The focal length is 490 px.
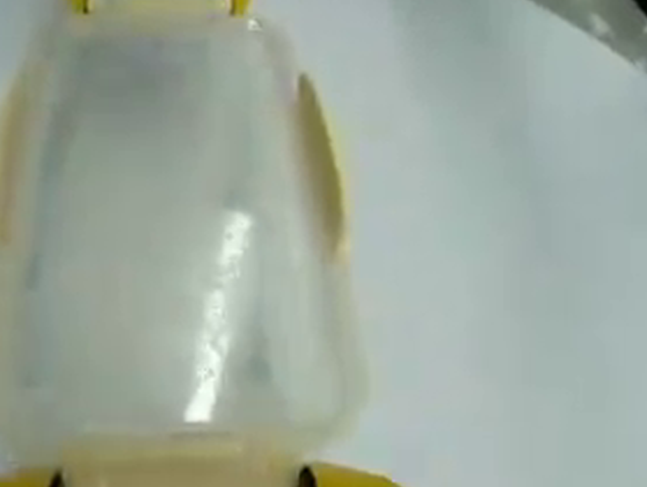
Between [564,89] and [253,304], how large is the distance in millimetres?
424

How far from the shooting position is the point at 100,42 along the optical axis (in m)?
0.198

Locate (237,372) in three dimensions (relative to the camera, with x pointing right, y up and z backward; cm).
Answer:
(-2.8, -4.4, -16.1)

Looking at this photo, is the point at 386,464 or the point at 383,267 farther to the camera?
the point at 383,267

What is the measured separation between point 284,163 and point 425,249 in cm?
12.0

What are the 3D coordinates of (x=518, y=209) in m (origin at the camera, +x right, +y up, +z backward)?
(0.142, 0.023, -0.334)

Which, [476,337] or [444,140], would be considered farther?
[444,140]

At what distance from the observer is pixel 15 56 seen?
238 mm

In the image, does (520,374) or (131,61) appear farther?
(520,374)

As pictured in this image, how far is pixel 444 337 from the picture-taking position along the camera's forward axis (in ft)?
0.880

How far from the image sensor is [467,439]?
0.250 m

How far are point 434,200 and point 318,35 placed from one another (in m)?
0.142

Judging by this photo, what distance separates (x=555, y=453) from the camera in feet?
0.887

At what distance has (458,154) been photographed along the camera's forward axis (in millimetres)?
331

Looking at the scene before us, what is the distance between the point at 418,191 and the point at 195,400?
0.199 metres

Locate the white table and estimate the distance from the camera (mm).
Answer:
[541, 272], 320 mm

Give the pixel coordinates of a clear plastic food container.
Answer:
[170, 246]

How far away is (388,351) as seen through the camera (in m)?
0.252

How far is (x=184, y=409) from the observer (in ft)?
0.492
